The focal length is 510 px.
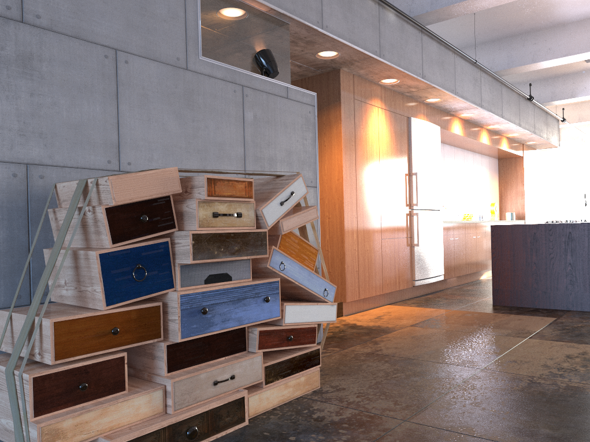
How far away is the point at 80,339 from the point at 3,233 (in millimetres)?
804

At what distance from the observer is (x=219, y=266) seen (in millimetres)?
2600

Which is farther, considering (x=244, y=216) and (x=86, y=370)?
(x=244, y=216)

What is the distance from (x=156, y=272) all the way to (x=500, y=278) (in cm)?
478

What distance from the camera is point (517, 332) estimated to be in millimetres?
4471

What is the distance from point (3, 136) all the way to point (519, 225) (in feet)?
17.1

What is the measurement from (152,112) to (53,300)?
129 centimetres

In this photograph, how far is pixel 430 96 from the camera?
6.85 metres

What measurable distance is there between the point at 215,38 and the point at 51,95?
1392 mm

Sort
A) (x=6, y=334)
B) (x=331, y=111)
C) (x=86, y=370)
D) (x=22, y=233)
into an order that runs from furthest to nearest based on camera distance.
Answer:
(x=331, y=111), (x=22, y=233), (x=6, y=334), (x=86, y=370)

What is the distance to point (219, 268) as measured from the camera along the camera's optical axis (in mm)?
2599

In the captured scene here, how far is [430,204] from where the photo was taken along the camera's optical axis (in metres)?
7.13

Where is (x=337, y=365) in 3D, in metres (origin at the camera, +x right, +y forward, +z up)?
(0.30, 3.59, -1.02)

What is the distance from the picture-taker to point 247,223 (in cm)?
267

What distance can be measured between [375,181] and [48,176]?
4.11 metres

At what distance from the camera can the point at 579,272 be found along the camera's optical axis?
543 cm

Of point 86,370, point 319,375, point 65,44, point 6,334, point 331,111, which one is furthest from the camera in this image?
point 331,111

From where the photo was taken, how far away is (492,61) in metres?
8.31

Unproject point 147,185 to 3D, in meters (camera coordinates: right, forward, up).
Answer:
(-0.64, 2.27, 0.15)

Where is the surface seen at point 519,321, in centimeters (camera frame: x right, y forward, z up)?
(223, 497, -100)

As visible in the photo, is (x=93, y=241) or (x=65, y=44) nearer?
(x=93, y=241)

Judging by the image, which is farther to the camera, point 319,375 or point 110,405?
point 319,375

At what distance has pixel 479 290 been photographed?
7.41 metres
